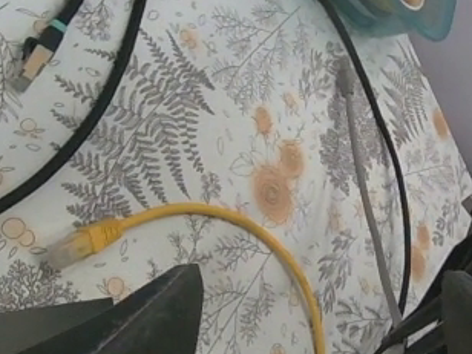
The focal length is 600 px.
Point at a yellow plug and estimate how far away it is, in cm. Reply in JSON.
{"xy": [97, 236], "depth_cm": 29.4}
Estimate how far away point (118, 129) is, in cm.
33.7
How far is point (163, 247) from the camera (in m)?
0.34
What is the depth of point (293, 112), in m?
0.48
